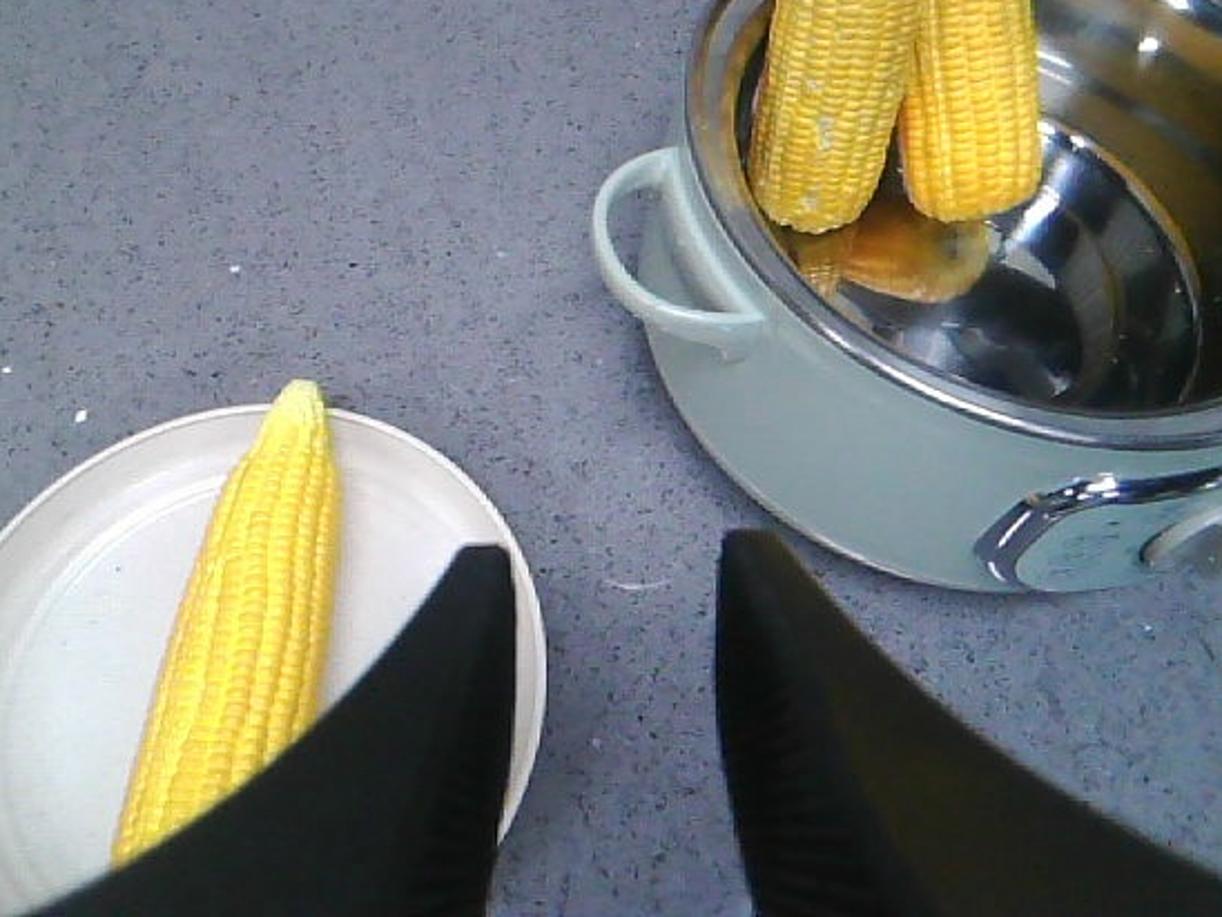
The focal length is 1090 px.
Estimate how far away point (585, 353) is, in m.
0.456
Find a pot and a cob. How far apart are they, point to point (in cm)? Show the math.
Pot: at (1075, 420), depth ≈ 30.7 cm
Cob: at (239, 683), depth ≈ 32.2 cm
Difference across the image ≈ 25.0 cm
Depth difference = 32.2 − 30.7 = 1.5 cm
Distance = √(difference across the image² + depth difference²) = √(25.0² + 1.5²) = 25.0 cm
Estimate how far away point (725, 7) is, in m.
0.378
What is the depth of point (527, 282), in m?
0.473
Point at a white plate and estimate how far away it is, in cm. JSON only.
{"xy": [50, 639], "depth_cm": 37.1}
